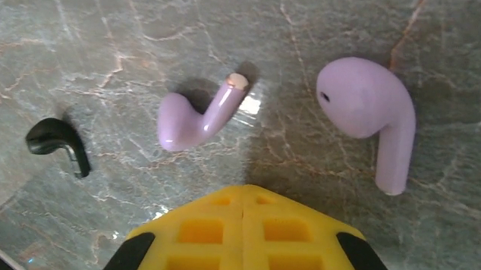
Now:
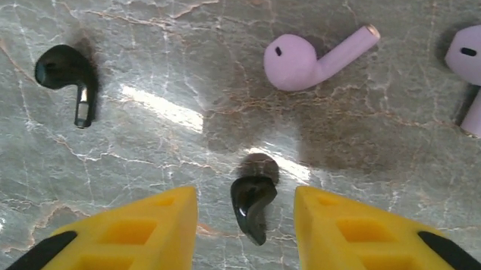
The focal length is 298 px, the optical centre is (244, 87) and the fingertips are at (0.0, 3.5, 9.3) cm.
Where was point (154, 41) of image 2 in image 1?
[98, 107]
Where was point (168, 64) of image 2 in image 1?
[114, 125]
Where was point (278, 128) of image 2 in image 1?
[208, 177]
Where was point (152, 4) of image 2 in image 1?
[85, 78]
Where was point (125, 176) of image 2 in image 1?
[125, 214]
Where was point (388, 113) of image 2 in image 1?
[297, 161]
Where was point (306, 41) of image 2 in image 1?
[184, 98]
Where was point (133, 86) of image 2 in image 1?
[101, 143]
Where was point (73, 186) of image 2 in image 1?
[100, 219]
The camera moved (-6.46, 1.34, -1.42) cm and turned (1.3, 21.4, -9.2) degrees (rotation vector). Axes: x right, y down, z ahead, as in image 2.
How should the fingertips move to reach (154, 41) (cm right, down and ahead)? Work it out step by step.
Same point in image 1: (98, 107)
Lens distortion: small
Corrected for the turn = (98, 107) rotated by (-1.3, -21.4, 9.2) degrees = (-84, 79)
Shift in x = -84 - 154 = -238 px
Pixels from centre = -84 - 244 = -328 px
Depth = (focal length * move right - pixels from centre * move ahead) / shift = (298 * (-6.46) - (-328) * (-1.42)) / (-238) = (-1925.08 - 465.76) / (-238) = -2390.84 / (-238) = 10.0 cm
Right of the camera = (x - centre x) * depth / focal length = (154 - 244) * 10.0 / 298 = -3.0 cm
Down from the camera = (y - centre y) * depth / focal length = (41 - 87) * 10.0 / 298 = -1.5 cm
From the fingertips = (right, down, depth) - fingertips = (-3.0, -1.5, 10.0) - (0.0, 3.5, 9.3) = (-3.0, -5.0, 0.7) cm
Is that point where the fingertips would close? no
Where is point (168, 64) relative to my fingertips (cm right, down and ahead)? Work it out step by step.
Same point in image 1: (114, 125)
Lens distortion: small
Corrected for the turn = (114, 125) rotated by (-1.3, -21.4, 9.2) degrees = (-61, 106)
Shift in x = -61 - 168 = -229 px
Pixels from centre = -61 - 244 = -305 px
Depth = (focal length * move right - pixels from centre * move ahead) / shift = (298 * (-6.46) - (-305) * (-1.42)) / (-229) = (-1925.08 - 433.1) / (-229) = -2358.18 / (-229) = 10.3 cm
Right of the camera = (x - centre x) * depth / focal length = (168 - 244) * 10.3 / 298 = -2.6 cm
Down from the camera = (y - centre y) * depth / focal length = (64 - 87) * 10.3 / 298 = -0.8 cm
From the fingertips = (right, down, depth) - fingertips = (-2.6, -0.8, 10.3) - (0.0, 3.5, 9.3) = (-2.6, -4.3, 1.0) cm
Is that point where the fingertips would close? no
